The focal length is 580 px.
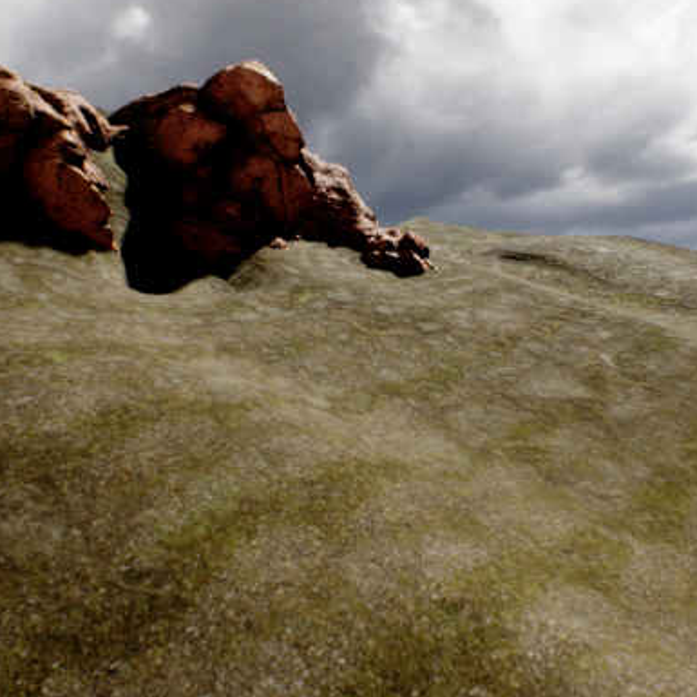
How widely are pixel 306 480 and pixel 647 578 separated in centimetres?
605

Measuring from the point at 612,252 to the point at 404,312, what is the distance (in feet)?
109

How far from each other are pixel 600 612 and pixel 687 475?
21.1ft

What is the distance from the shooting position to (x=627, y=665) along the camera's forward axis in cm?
734

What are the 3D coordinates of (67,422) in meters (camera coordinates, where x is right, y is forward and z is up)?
(-4.94, 10.82, -1.25)

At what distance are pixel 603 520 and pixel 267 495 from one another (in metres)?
6.78

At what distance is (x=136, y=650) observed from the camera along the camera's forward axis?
25.2 ft

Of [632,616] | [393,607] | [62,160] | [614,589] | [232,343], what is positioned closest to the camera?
[393,607]

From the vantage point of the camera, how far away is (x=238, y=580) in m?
8.39

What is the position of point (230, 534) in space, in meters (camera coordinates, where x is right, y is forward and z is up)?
(-1.70, 9.01, -2.70)

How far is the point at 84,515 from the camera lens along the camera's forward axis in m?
9.28

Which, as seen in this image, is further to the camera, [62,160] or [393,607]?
[62,160]

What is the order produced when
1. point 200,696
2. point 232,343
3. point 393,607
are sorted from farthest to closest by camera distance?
point 232,343 → point 393,607 → point 200,696

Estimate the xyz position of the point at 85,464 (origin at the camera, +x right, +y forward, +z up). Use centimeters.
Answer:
(-425, 1000, -183)

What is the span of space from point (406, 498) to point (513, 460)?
13.2ft

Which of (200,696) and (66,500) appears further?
(66,500)

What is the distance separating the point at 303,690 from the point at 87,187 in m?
16.9

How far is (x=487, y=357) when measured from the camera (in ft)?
59.3

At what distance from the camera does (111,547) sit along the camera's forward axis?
8.88m

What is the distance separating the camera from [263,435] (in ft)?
37.2

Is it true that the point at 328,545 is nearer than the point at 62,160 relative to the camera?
Yes

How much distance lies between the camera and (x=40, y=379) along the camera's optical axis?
11.8 meters

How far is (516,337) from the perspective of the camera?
1951 centimetres
